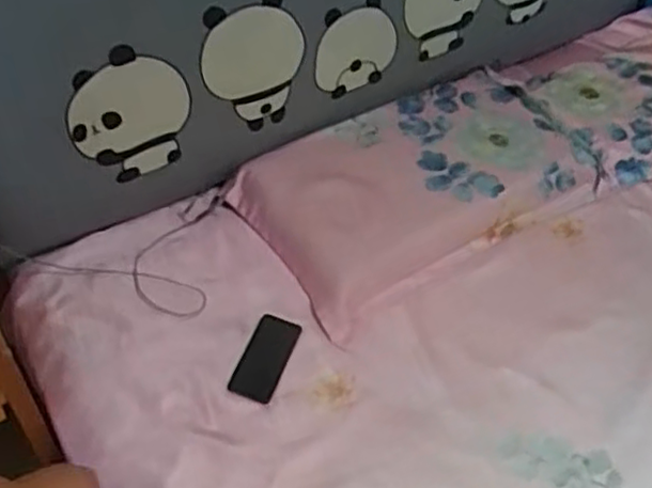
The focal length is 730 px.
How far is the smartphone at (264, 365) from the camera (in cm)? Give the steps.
Edges: (283, 318), (246, 399)
Real span across the view ≈ 15.2 cm
Span in pixels = √((283 - 246)² + (399 - 318)²) = 89 px
Distance from the camera = focal length × real span / span in pixels = 730 × 15.2 / 89 = 124.7 cm
